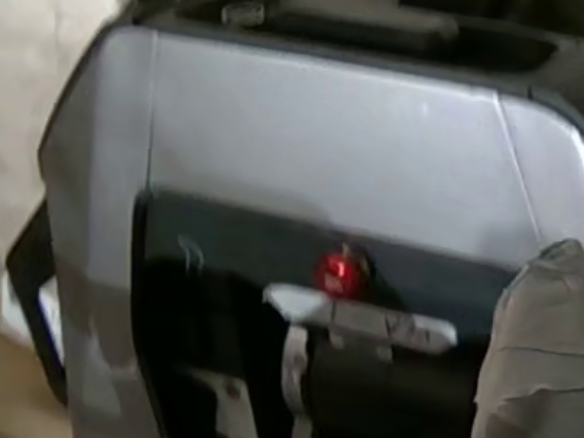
Input: Is the point at <291, 334> nearer the camera than the point at <438, 158> is?
Output: No.
Input: What is the distance between the camera and the point at <211, 284>? I need it in cm.
Output: 61.6
Input: So which is further, the point at <140, 159> or the point at <401, 41>?
Output: point at <140, 159>
Input: What's the distance from my viewpoint to the point at <464, 211>? I need it in cm.
Output: 45.2
Input: Depth estimate for the point at <207, 46>, please. I need it in cm.
Output: 49.3
Input: I'd like to know the distance between the point at <207, 46> and the point at <438, 158>. I need it in cm.
Output: 13.0
